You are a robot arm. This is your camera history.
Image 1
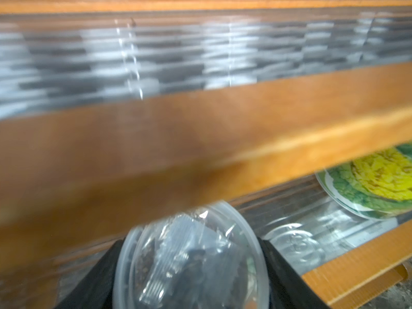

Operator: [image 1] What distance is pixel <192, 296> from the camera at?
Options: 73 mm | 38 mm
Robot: 73 mm
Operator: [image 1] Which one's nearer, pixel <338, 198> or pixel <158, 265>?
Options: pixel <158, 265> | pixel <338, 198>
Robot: pixel <158, 265>
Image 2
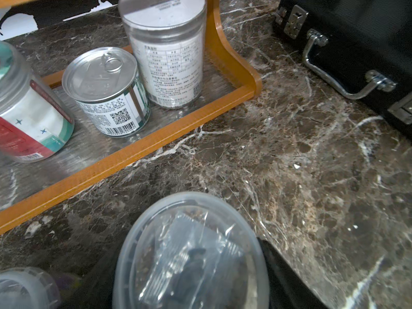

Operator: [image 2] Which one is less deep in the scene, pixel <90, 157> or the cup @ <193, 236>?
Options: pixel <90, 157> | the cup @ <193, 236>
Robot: the cup @ <193, 236>
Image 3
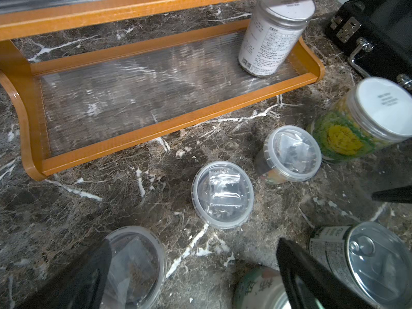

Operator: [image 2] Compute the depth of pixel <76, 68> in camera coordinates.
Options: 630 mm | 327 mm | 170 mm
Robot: 170 mm
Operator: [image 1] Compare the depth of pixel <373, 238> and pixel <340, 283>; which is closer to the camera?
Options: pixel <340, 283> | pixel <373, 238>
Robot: pixel <340, 283>
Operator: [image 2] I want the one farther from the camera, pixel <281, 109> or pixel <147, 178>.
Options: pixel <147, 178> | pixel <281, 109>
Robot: pixel <281, 109>
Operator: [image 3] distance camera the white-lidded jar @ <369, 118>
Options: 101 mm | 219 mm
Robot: 219 mm
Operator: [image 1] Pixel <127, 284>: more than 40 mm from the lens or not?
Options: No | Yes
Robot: Yes
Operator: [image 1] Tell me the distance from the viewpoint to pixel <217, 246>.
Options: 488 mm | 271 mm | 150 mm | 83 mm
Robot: 83 mm
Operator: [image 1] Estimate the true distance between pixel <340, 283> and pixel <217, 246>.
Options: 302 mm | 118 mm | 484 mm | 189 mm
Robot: 118 mm
